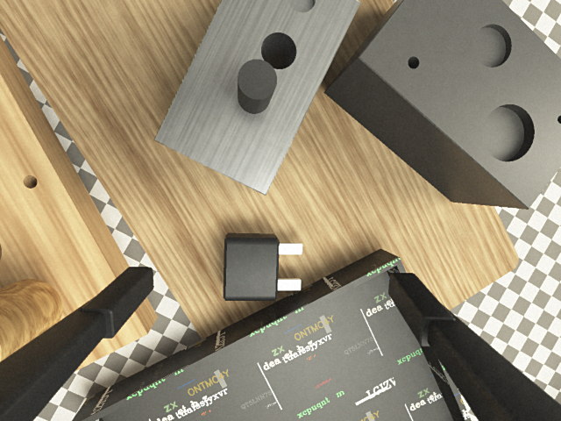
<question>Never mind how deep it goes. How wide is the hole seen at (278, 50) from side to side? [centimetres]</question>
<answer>1.6</answer>
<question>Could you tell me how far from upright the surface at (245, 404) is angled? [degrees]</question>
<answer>90</answer>
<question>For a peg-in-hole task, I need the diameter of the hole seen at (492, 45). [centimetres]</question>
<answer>1.9</answer>
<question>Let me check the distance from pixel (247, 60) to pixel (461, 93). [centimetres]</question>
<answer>10.0</answer>
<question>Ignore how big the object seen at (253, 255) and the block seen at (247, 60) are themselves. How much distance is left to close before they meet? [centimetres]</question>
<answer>2.5</answer>
